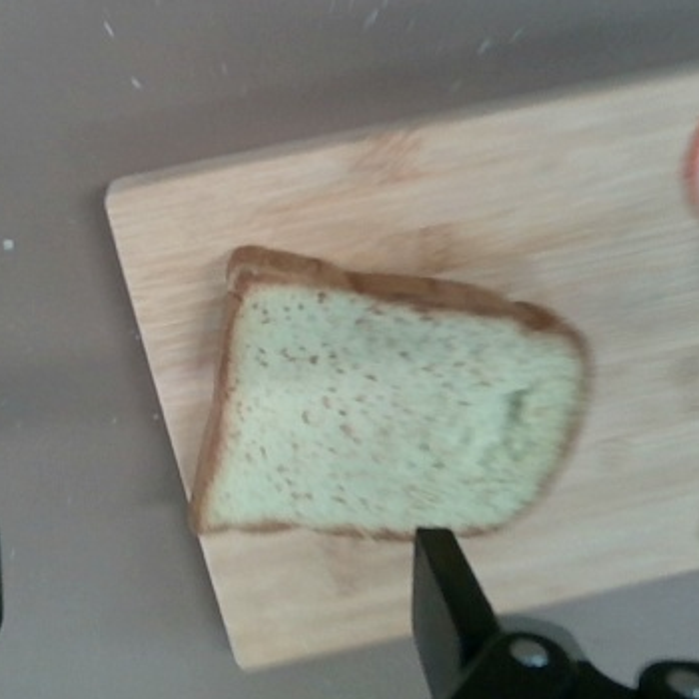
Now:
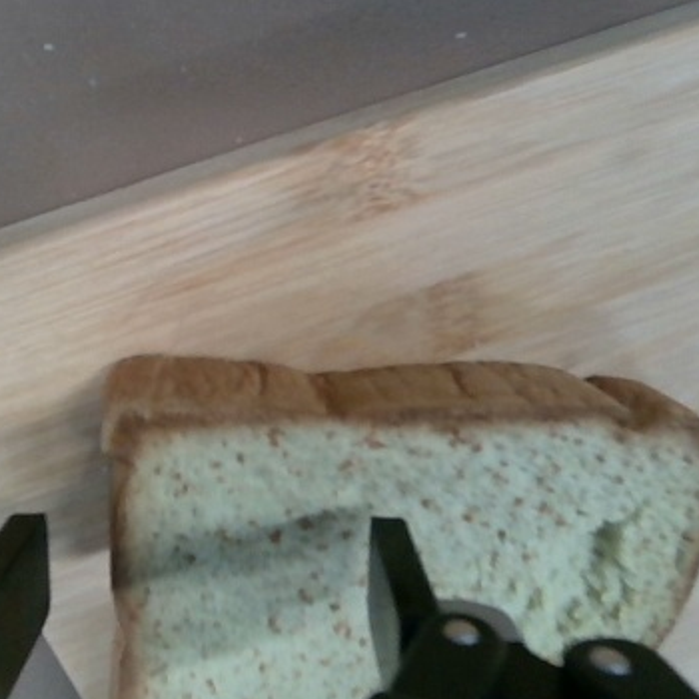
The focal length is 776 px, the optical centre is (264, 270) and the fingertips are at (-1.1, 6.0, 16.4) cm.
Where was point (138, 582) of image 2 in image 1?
[233, 374]
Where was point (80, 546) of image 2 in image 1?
[198, 359]
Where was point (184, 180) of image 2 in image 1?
[289, 148]
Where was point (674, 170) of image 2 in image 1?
[576, 178]
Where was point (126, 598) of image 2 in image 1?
[224, 382]
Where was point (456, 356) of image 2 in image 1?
[434, 275]
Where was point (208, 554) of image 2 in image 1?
[274, 363]
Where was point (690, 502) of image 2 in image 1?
[571, 386]
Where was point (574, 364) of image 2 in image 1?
[508, 292]
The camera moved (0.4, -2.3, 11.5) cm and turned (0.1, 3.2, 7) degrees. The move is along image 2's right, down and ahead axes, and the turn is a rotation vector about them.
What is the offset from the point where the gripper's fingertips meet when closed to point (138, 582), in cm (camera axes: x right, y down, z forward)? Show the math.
Same point in image 1: (233, 374)
Lens distortion: small
Corrected for the turn = (233, 374) rotated by (-0.1, -3.2, -7) degrees = (203, 381)
Parallax in y = 381 - 582 = -201 px
Pixels from centre = 381 - 270 = 111 px
Depth = (focal length × move down - pixels from centre × move ahead) / parallax = (776 × (-2.3) - 111 × 11.5) / (-201) = (-1784.8 - 1276.5) / (-201) = -3061.3 / (-201) = 15.2 cm
Right of the camera = (x - centre x) × depth / focal length = (138 - 264) × 15.2 / 776 = -2.5 cm
Down from the camera = (y - centre y) × depth / focal length = (582 - 270) × 15.2 / 776 = 6.1 cm
From the fingertips = (right, down, depth) - fingertips = (-2.5, 6.1, 15.2) - (-1.1, 6.0, 16.4) = (-1.4, 0.1, -1.2) cm
Between the fingers? yes
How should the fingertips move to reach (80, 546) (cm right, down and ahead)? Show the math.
Same point in image 1: (198, 359)
Lens distortion: small
Corrected for the turn = (198, 359) rotated by (-0.1, -3.2, -7) degrees = (166, 371)
Parallax in y = 371 - 546 = -175 px
Pixels from centre = 371 - 270 = 101 px
Depth = (focal length × move down - pixels from centre × move ahead) / parallax = (776 × (-2.3) - 101 × 11.5) / (-175) = (-1784.8 - 1161.5) / (-175) = -2946.3 / (-175) = 16.8 cm
Right of the camera = (x - centre x) × depth / focal length = (80 - 264) × 16.8 / 776 = -4.0 cm
Down from the camera = (y - centre y) × depth / focal length = (546 - 270) × 16.8 / 776 = 6.0 cm
From the fingertips = (right, down, depth) - fingertips = (-4.0, 6.0, 16.8) - (-1.1, 6.0, 16.4) = (-2.9, 0.0, 0.4) cm
Between the fingers? maybe
